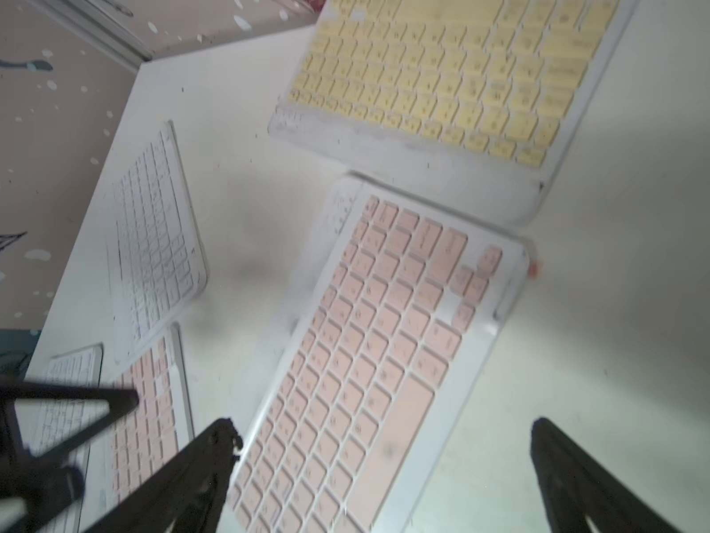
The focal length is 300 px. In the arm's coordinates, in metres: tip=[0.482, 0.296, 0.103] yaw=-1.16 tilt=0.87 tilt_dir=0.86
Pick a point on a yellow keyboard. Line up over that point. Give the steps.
Yellow keyboard: pixel (461, 73)
Spot straight below the gripper: (452, 403)
Offset right in the image ≈ 0.020 m
Offset up in the image ≈ 0.199 m
Image right, in the arm's axes = (cos(yaw), sin(yaw)) = (cos(-1.16), sin(-1.16)) = (0.399, -0.917)
Image up, in the arm's axes = (-sin(yaw), cos(yaw)) = (0.917, 0.399)
Move = offset right × image right + offset up × image up = 0.020 × (0.399, -0.917) + 0.199 × (0.917, 0.399) = (0.190, 0.061) m
New position = tip + move = (0.482, 0.296) + (0.190, 0.061) = (0.672, 0.357) m
Distance to move = √(0.190² + 0.061²) = 0.200 m
Lined up to begin with (within 0.02 m)? 0.200 ≥ 0.02, so no
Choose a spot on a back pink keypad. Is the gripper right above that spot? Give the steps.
Back pink keypad: pixel (376, 356)
Spot straight below the gripper: (452, 403)
Offset right in the image ≈ -0.048 m
Offset up in the image ≈ 0.023 m
Image right, in the arm's axes = (cos(yaw), sin(yaw)) = (cos(-1.16), sin(-1.16)) = (0.399, -0.917)
Image up, in the arm's axes = (-sin(yaw), cos(yaw)) = (0.917, 0.399)
Move = offset right × image right + offset up × image up = -0.048 × (0.399, -0.917) + 0.023 × (0.917, 0.399) = (0.002, 0.053) m
New position = tip + move = (0.482, 0.296) + (0.002, 0.053) = (0.484, 0.349) m
Distance to move = √(0.002² + 0.053²) = 0.053 m
Lined up (within 0.02 m)? 0.053 ≥ 0.02, so no
